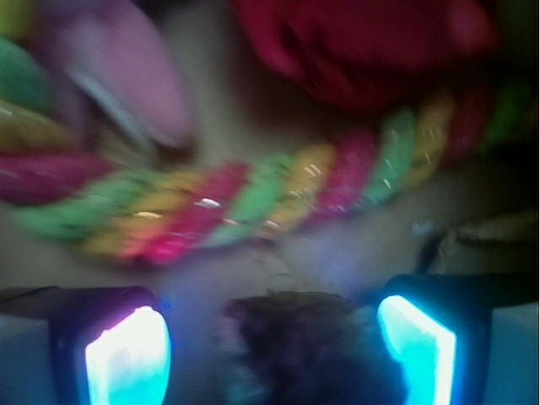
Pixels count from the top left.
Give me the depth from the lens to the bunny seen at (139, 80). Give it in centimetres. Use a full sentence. In camera coordinates, the bunny seen at (139, 80) has a depth of 5.3 cm.
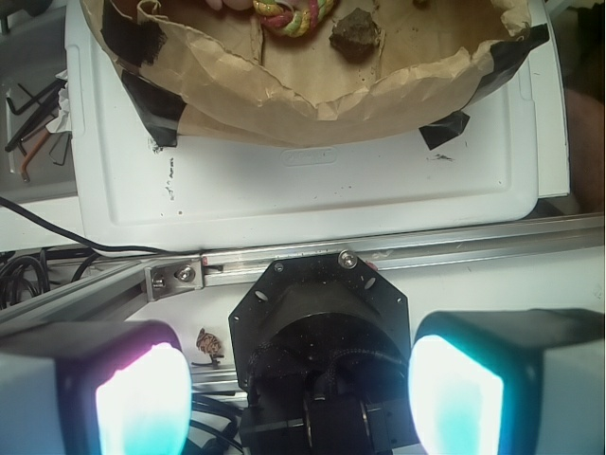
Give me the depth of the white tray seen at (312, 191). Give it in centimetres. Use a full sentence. In camera coordinates, the white tray seen at (312, 191) has a depth of 25.9 cm.
